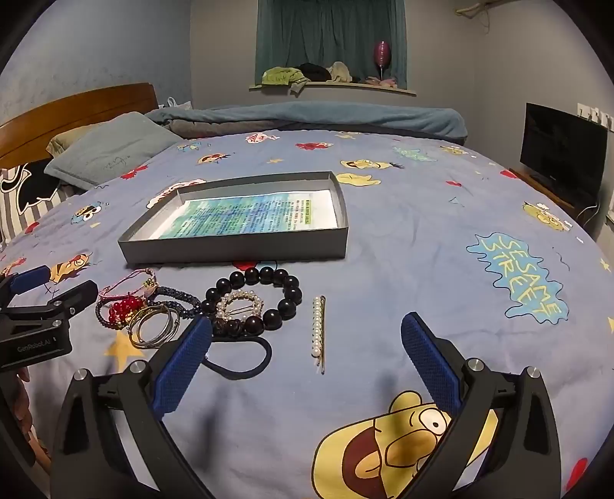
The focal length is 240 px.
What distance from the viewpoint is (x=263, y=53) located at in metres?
1.68

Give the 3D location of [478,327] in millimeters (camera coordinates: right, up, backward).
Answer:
(148, -65, -152)

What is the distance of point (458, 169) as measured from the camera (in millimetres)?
535

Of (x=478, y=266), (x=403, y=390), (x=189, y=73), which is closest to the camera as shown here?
(x=403, y=390)

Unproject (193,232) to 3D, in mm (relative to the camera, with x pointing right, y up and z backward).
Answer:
(-161, 27, -317)

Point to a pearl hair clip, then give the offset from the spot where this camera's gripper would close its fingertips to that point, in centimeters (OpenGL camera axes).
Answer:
(239,304), offset (-5.8, -1.0, -7.0)

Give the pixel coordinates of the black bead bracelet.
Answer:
(284, 283)

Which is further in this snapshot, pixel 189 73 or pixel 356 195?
pixel 189 73

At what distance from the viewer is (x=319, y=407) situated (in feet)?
0.40

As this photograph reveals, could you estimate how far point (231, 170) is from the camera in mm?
563

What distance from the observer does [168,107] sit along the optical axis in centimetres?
111.6

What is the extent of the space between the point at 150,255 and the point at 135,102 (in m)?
1.71

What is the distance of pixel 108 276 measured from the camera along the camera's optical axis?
0.24 metres

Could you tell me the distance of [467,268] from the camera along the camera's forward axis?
0.703 ft

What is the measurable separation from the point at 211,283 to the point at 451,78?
2675 mm

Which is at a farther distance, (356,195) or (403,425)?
(356,195)

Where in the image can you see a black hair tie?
(248, 359)

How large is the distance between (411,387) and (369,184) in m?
0.37

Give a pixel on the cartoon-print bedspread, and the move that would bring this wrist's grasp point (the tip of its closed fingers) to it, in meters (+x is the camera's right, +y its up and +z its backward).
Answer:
[403, 238], offset (0.119, 0.052, -0.138)

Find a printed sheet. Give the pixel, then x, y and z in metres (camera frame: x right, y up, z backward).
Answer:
(248, 214), at (-0.083, 0.056, -0.348)

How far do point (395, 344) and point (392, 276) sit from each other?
78 millimetres

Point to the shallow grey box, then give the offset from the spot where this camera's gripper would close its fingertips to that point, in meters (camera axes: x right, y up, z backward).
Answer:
(237, 245), offset (-0.070, 0.043, -0.110)

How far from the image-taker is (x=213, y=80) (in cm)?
183.2
